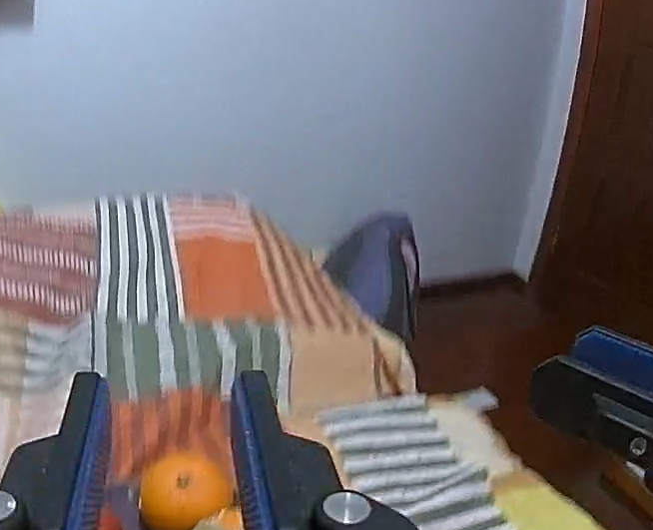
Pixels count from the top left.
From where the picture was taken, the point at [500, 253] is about 2.42 meters away.
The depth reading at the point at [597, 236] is 2.13 meters.
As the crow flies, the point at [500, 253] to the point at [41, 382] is 2.13 meters.
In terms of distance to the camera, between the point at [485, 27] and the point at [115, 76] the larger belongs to the point at [485, 27].
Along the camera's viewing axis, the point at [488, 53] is 1.95 meters out.
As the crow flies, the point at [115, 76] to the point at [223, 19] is 0.31 meters.
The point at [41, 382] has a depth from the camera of 0.53 meters.
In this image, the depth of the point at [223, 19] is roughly 1.41 meters.
